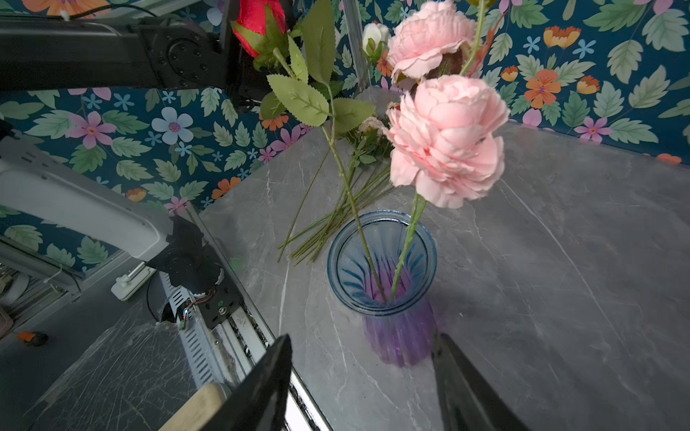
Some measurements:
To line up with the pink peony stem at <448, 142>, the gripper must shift right.
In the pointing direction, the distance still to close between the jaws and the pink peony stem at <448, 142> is 0.063 m.
